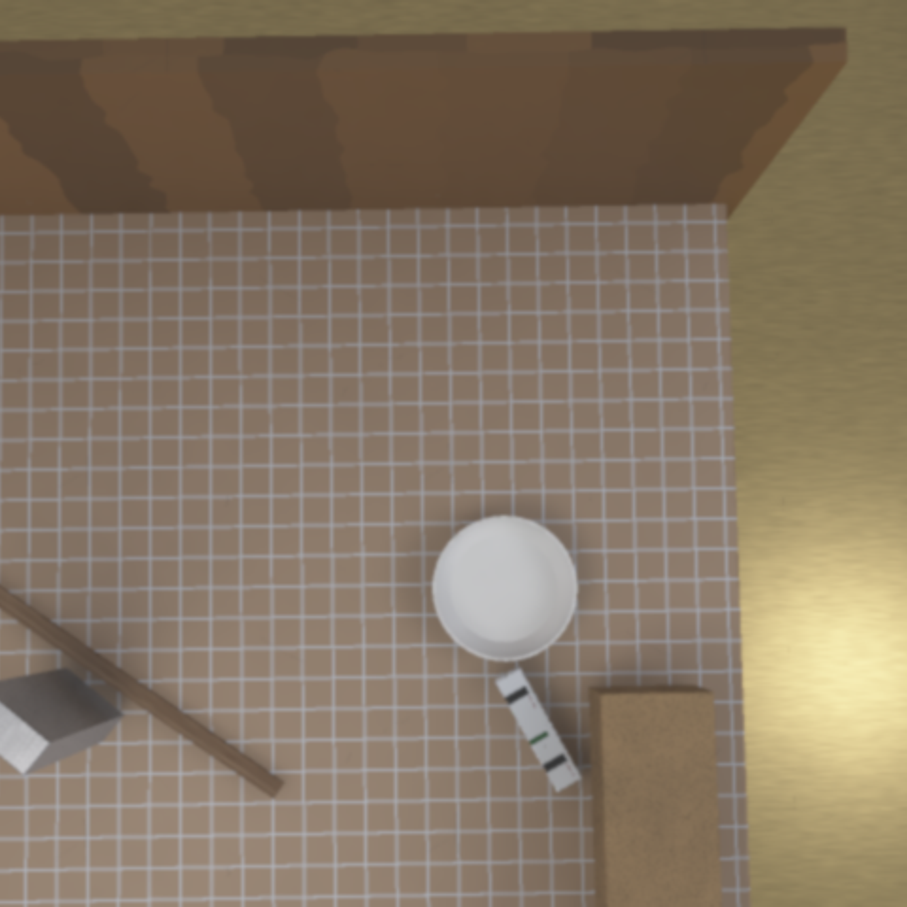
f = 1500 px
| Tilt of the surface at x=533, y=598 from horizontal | 0 degrees |
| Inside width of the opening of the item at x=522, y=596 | 10 cm |
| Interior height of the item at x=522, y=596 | 2 cm |
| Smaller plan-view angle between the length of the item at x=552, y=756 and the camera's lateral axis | 60 degrees |
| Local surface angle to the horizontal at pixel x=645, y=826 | 0 degrees |
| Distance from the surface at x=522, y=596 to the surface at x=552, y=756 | 12 cm |
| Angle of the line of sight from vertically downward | 5 degrees |
